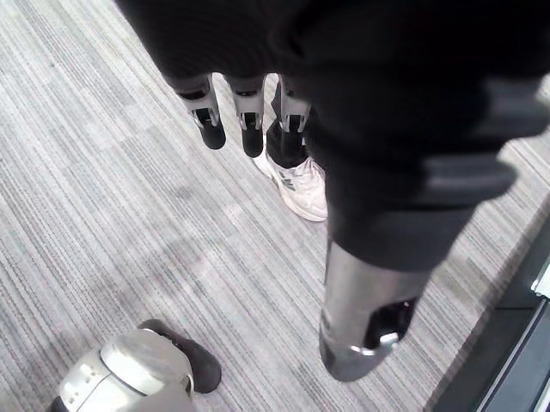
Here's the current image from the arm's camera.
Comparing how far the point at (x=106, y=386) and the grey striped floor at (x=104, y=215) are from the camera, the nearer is the point at (x=106, y=386).
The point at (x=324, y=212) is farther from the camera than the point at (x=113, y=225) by 11.0 centimetres.
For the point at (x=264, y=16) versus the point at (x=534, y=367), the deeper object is the point at (x=534, y=367).
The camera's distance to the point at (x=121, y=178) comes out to 60.7 centimetres.
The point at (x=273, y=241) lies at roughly 63.4 centimetres from the camera.
